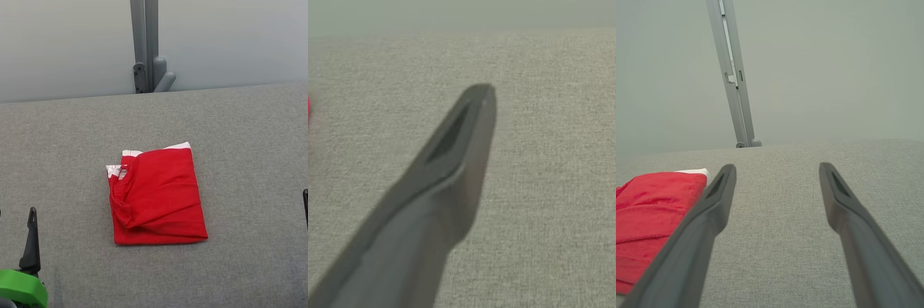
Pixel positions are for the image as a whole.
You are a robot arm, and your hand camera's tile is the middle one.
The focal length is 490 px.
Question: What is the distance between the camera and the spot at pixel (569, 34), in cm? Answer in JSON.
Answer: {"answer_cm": 43.8}

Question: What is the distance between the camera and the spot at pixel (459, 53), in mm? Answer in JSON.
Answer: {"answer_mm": 433}

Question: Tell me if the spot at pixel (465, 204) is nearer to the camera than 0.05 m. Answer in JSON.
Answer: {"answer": false}

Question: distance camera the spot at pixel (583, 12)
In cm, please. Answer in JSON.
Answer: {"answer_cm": 73.9}

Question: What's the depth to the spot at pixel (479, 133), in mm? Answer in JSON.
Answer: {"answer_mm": 95}

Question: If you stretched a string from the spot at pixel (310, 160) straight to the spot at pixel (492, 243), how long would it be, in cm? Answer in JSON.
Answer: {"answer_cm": 14.3}

